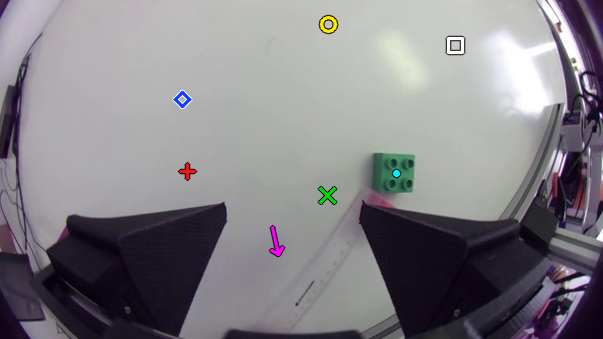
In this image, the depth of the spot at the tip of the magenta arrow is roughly 17.4 centimeters.
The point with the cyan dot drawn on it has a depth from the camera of 15.5 centimeters.
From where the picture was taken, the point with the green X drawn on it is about 17.4 centimeters away.
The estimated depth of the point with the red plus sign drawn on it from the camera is 17.4 centimeters.
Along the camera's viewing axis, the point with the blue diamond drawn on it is 17.3 centimeters out.
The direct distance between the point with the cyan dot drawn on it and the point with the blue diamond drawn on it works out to 19.6 centimeters.
